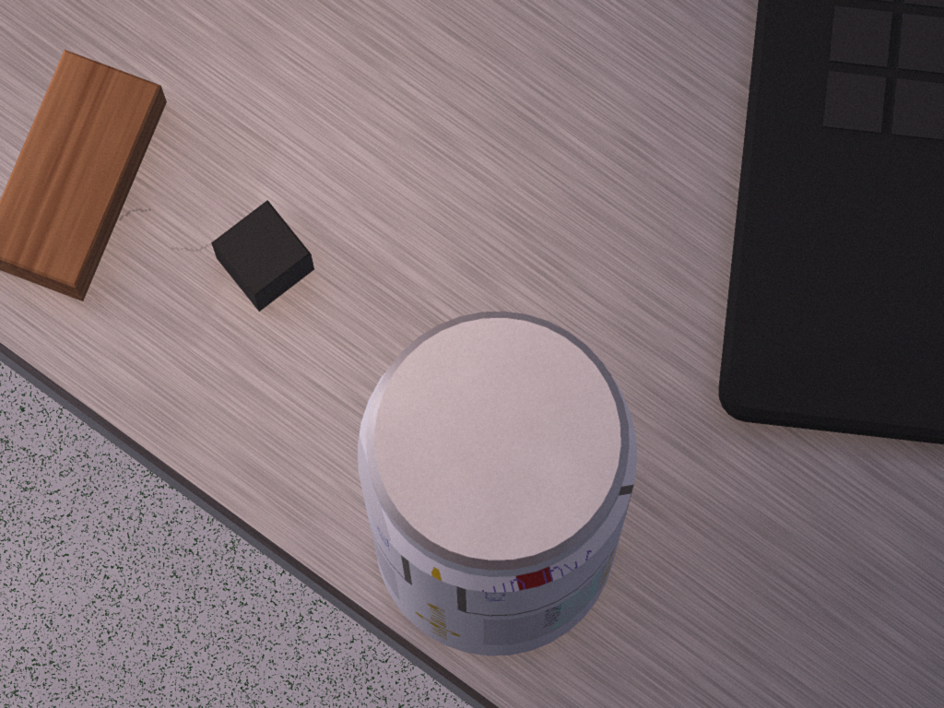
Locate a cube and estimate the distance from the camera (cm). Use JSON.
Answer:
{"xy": [263, 255], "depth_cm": 89.3}

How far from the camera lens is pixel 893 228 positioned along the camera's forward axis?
90.2 centimetres

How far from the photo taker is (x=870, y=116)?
90.7 centimetres

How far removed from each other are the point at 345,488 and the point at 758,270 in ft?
0.420

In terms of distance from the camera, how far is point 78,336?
0.908 meters

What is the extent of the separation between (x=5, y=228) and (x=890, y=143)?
24.4 centimetres

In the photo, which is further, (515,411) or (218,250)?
(218,250)

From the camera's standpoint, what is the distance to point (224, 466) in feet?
2.955

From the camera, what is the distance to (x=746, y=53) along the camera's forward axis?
925mm

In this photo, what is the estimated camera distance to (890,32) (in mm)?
912

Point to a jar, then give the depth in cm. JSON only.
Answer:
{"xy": [496, 480], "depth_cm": 74.5}

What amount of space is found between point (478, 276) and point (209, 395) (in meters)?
0.082

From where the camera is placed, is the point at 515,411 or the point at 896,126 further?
the point at 896,126

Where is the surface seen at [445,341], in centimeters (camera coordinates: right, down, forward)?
(-0.6, -0.3, 75.2)

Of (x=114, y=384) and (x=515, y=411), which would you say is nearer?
(x=515, y=411)

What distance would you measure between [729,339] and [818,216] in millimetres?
43

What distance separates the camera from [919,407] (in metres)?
0.891

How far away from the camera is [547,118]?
921 mm

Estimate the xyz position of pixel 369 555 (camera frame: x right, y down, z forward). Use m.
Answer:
(-0.028, 0.055, 0.896)
